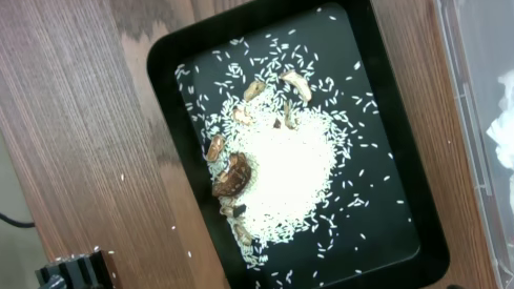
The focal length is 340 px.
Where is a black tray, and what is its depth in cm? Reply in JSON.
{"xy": [399, 259], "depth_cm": 32.6}
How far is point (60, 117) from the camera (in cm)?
32.5
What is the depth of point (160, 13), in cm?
30.7
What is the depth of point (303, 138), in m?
0.315
